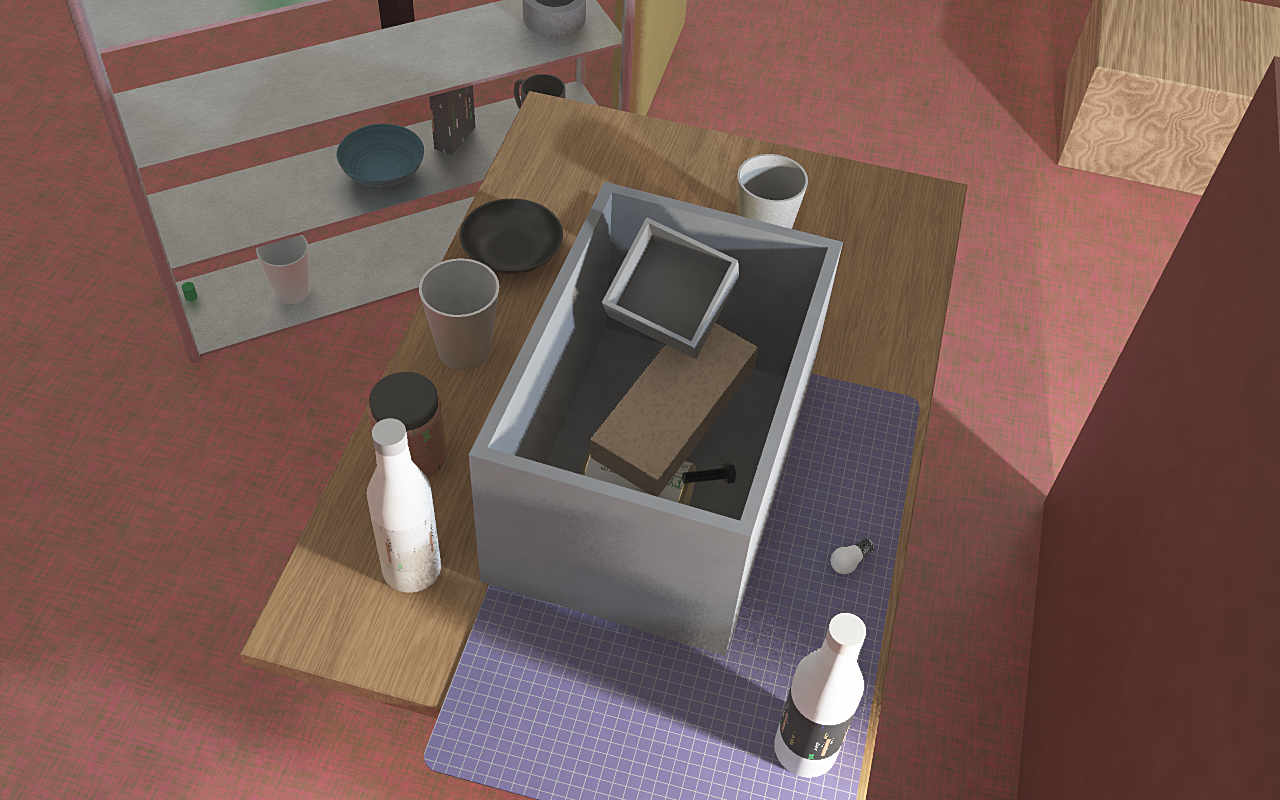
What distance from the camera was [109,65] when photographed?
9.271 feet

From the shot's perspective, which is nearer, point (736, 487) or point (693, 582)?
point (693, 582)

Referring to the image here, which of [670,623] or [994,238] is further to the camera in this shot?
[994,238]

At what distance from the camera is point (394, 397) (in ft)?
4.432

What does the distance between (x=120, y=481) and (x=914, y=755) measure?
1340mm

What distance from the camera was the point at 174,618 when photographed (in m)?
2.018

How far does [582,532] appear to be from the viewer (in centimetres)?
120.9

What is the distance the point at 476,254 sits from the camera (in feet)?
5.301

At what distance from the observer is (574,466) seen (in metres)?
1.432

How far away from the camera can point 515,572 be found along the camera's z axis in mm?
1304

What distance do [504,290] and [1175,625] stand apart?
84.2 centimetres

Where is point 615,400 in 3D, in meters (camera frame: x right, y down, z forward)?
(-0.028, 0.001, 1.491)

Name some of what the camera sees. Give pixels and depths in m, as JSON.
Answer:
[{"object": "cup", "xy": [461, 297], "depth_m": 1.514}]

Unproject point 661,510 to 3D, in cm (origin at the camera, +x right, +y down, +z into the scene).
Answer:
(1.9, 9.6, 114.2)

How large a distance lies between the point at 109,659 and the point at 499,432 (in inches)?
42.51

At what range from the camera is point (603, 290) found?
4.864ft

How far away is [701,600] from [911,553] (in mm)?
1001

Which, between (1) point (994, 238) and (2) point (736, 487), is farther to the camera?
(1) point (994, 238)
